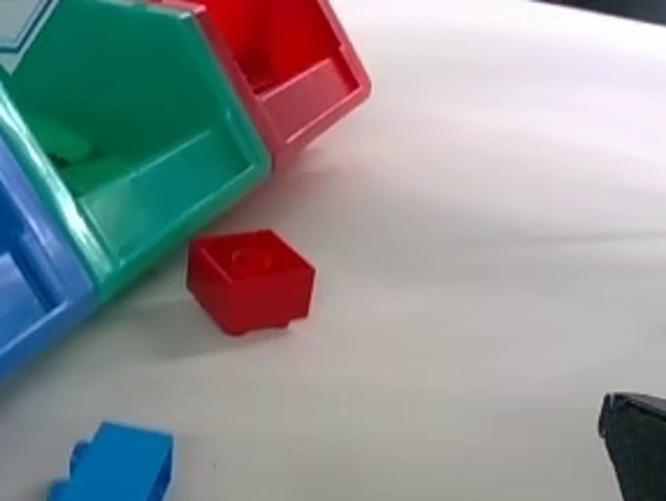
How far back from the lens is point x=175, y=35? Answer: 0.346 metres
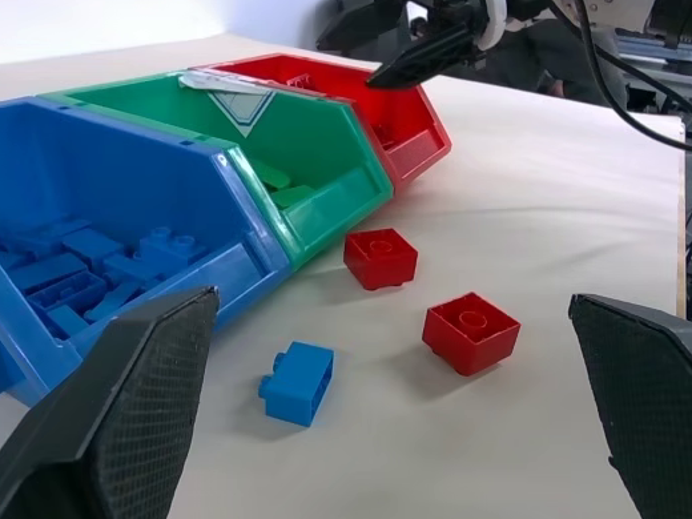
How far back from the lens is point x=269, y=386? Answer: 0.204 metres
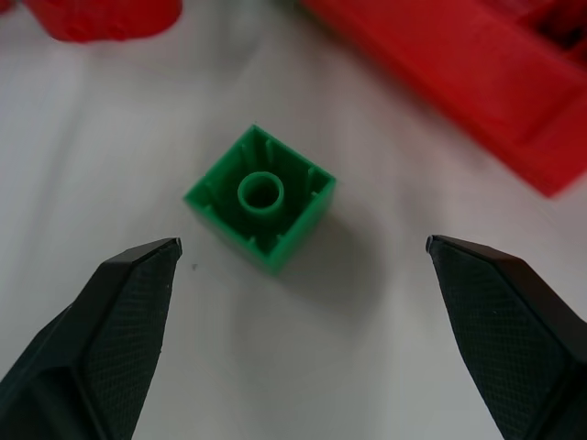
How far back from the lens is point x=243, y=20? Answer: 0.176 metres
